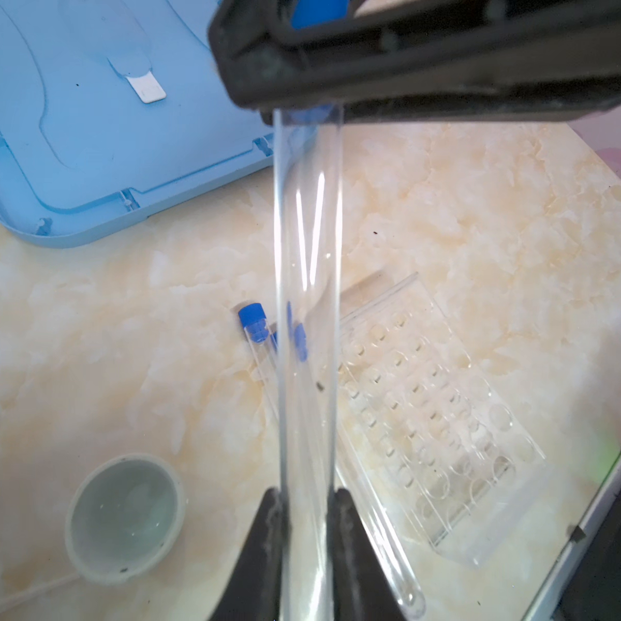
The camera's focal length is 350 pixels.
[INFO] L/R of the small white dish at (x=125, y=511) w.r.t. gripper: left
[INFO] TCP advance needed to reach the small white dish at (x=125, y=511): 0.046 meters
